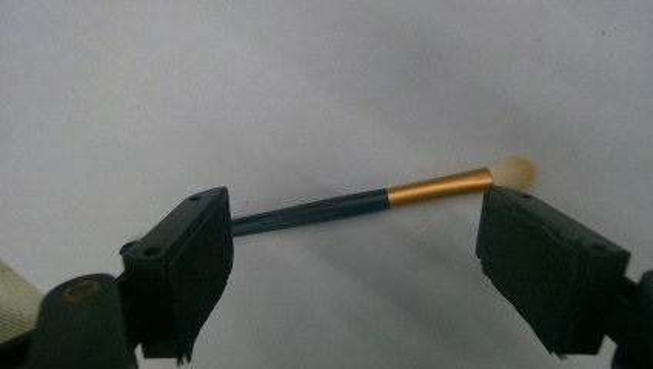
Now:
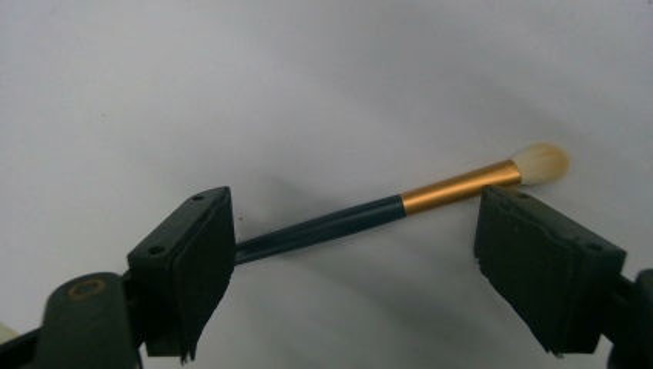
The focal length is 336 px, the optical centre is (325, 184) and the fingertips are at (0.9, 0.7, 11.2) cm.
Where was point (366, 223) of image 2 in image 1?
[355, 210]
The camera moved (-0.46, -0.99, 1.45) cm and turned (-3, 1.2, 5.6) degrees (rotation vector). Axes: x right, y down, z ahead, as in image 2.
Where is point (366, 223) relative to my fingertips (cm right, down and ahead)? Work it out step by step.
In image 1: (355, 210)
Lens distortion: small
Corrected for the turn = (355, 210) rotated by (3, -1.2, -5.6) degrees = (349, 190)
Shift in y = 190 − 223 = -33 px
Pixels from centre = 190 − 184 = 6 px
Depth = (focal length × move down − pixels from centre × move ahead) ÷ shift = (336 × (-0.99) − 6 × 1.45) ÷ (-33) = (-332.64 − 8.7) ÷ (-33) = -341.34 ÷ (-33) = 10.3 cm
Right of the camera = (x − centre x) × depth ÷ focal length = (366 − 325) × 10.3 ÷ 336 = 1.3 cm
Down from the camera = (y − centre y) × depth ÷ focal length = (223 − 184) × 10.3 ÷ 336 = 1.2 cm
Offset = (right, down, depth) − fingertips = (1.3, 1.2, 10.3) − (0.9, 0.7, 11.2) = (0.4, 0.5, -0.9) cm
If I closed now, would that point be between the fingertips? yes
